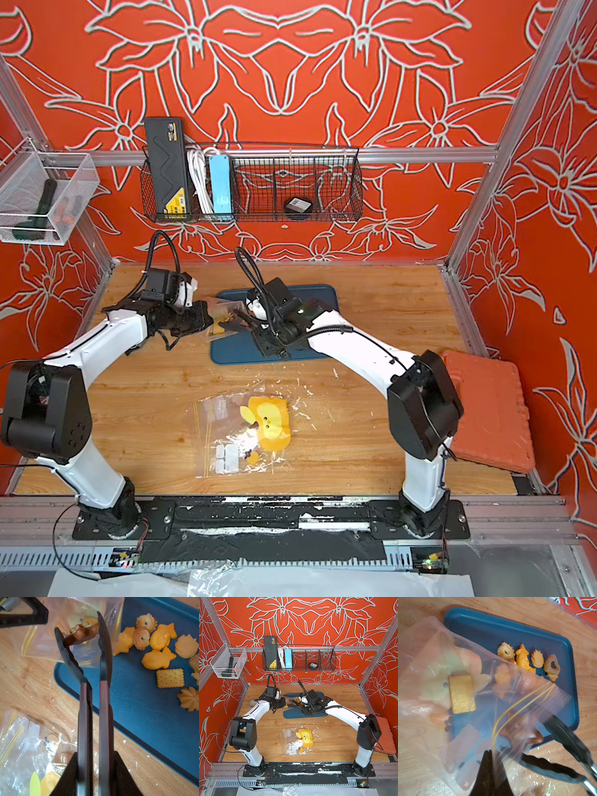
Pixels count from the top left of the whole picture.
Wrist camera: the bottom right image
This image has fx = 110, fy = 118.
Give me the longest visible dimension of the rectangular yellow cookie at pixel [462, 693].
Around 6.0 centimeters, longest side.

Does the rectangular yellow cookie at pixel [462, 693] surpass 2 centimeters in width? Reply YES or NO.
YES

